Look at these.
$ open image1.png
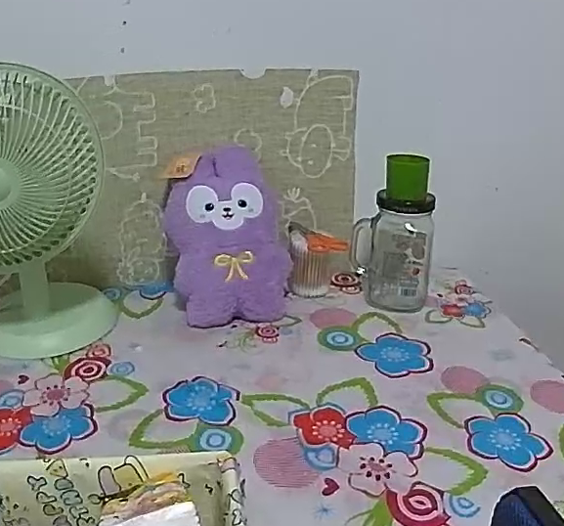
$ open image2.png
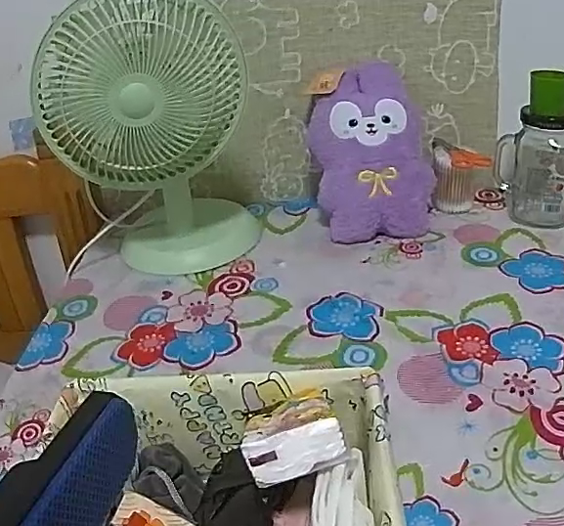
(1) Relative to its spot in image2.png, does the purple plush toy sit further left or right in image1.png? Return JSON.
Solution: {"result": "left"}
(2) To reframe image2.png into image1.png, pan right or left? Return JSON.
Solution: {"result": "right"}
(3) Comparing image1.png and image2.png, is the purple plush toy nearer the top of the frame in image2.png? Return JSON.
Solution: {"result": "yes"}
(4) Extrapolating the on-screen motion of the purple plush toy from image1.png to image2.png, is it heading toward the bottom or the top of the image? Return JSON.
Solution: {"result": "the top"}
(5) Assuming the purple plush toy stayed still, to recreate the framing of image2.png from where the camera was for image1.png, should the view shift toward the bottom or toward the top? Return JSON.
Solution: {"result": "toward the bottom"}
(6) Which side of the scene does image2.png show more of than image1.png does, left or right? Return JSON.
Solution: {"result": "left"}
